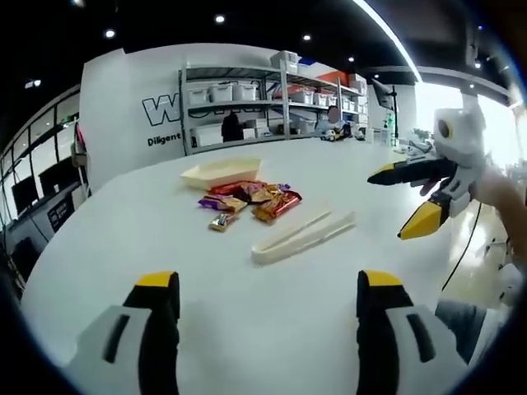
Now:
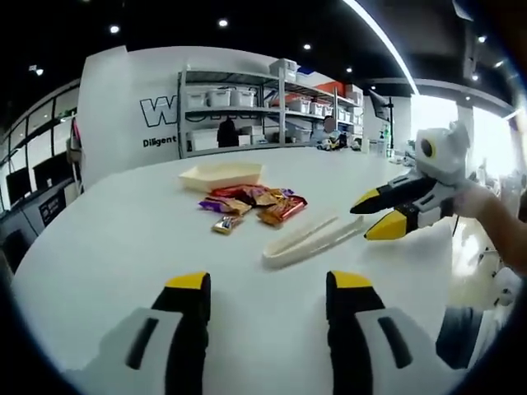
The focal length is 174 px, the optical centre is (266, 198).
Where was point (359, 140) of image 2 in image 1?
[363, 129]
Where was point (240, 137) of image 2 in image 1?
[245, 131]
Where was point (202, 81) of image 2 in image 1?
[203, 77]
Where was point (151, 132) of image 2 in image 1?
[156, 131]
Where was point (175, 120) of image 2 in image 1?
[179, 117]
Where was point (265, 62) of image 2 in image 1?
[266, 55]
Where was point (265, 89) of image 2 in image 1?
[267, 81]
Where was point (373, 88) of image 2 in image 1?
[376, 77]
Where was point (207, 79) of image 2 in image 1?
[207, 75]
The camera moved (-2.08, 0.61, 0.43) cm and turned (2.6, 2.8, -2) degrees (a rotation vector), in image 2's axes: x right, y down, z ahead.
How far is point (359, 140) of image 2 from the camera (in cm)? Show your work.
Same point in image 1: (363, 129)
Lens distortion: too large to triangulate
Estimated depth ≈ 145.6 cm
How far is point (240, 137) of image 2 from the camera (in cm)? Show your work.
Same point in image 1: (245, 131)
Lens distortion: small
With the camera's turn undone = (245, 131) rotated by (-2.6, -2.8, 2) degrees = (239, 139)
Disparity in y = 139 - 137 = 2 px, too small to triangulate
Estimated depth ≈ 253.4 cm
